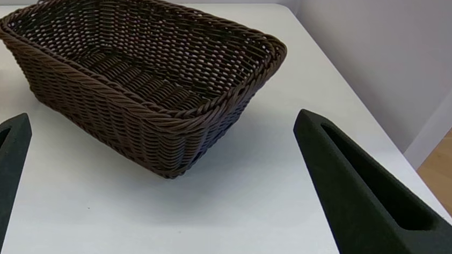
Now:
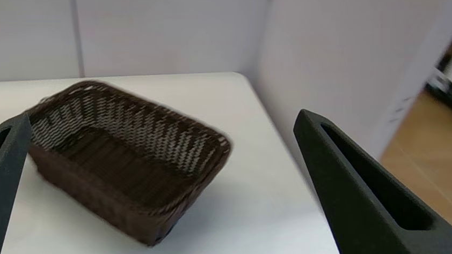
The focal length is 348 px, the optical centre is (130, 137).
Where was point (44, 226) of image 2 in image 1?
[34, 150]
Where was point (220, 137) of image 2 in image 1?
[269, 39]
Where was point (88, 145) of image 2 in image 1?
[96, 65]
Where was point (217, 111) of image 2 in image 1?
hidden
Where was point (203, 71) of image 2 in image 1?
[237, 1]
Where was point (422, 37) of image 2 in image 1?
out of view
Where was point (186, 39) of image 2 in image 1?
out of view
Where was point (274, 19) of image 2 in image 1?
out of view
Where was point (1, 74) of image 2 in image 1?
out of view
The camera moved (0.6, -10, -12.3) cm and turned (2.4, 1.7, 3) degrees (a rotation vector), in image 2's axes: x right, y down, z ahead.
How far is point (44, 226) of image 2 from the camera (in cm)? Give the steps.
Same point in image 1: (34, 150)
Lens distortion: small
Corrected for the turn = (34, 150) rotated by (-2.4, -1.7, -3) degrees = (24, 170)
Parallax in y = 170 - 226 = -56 px
Pixels from centre = 170 - 137 = 33 px
Depth = (focal length * move down - pixels from centre * move ahead) / parallax = (348 * (-10) - 33 * (-12.3)) / (-56) = (-3480 - (-405.9)) / (-56) = -3074.1 / (-56) = 54.9 cm
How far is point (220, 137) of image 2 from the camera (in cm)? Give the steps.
Same point in image 1: (269, 39)
Lens distortion: small
Corrected for the turn = (269, 39) rotated by (-2.4, -1.7, -3) degrees = (251, 49)
Parallax in y = 49 - 137 = -88 px
Pixels from centre = 49 - 137 = -88 px
Depth = (focal length * move down - pixels from centre * move ahead) / parallax = (348 * (-10) - (-88) * (-12.3)) / (-88) = (-3480 - 1082.4) / (-88) = -4562.4 / (-88) = 51.8 cm
